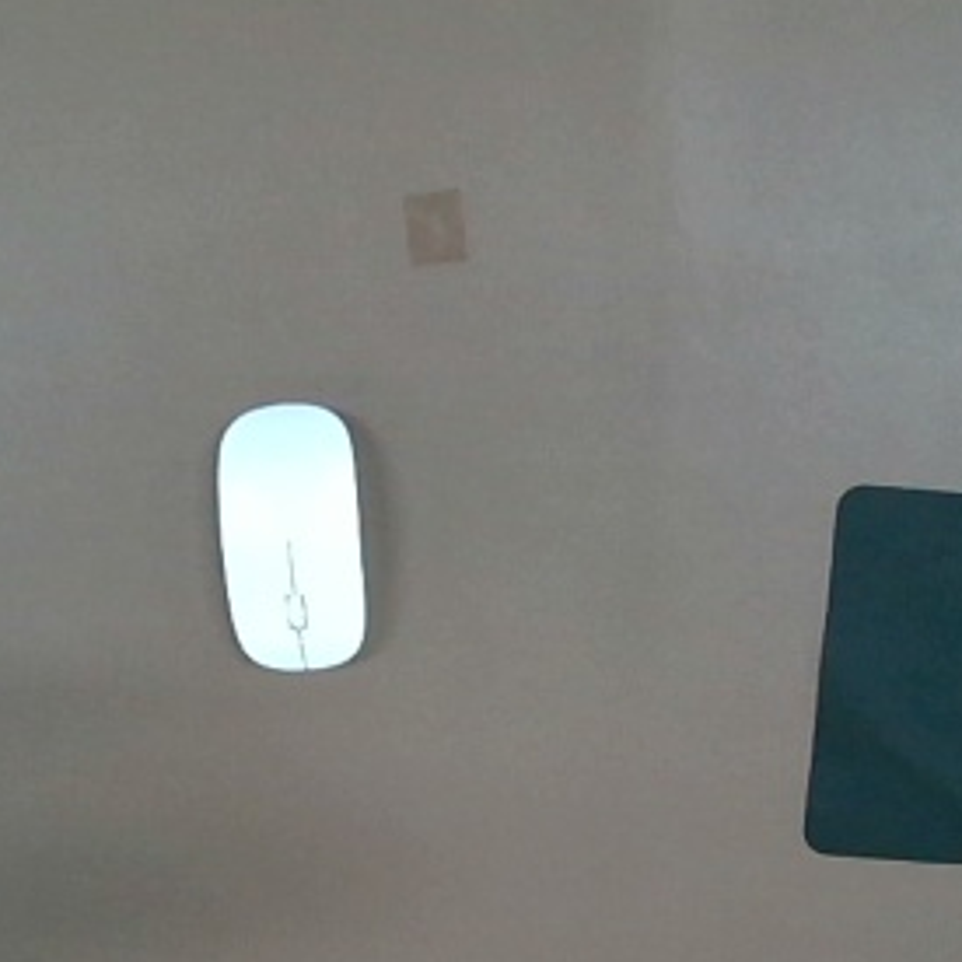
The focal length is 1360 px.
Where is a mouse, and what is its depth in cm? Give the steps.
Pixel: (292, 547)
Edge pixels: (280, 403), (300, 668)
Apparent span = √((300 - 280)² + (668 - 403)²) = 266 px
Actual span ≈ 11.3 cm
Depth = focal length · actual span / apparent span = 1360 · 11.3 / 266 = 57.8 cm
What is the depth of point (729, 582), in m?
0.584
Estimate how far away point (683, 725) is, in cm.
59.1
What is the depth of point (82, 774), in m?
0.595
